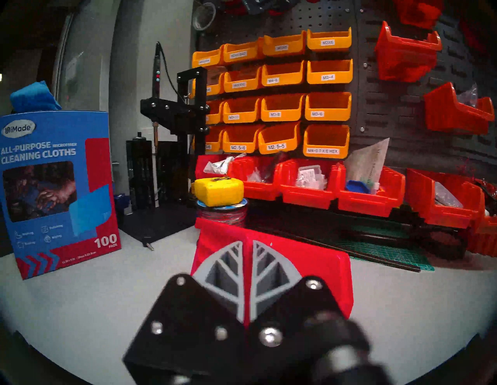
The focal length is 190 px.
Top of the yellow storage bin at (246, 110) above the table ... 0.30 m
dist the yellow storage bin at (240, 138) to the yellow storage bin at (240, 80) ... 0.14 m
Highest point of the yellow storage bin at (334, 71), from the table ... 0.38 m
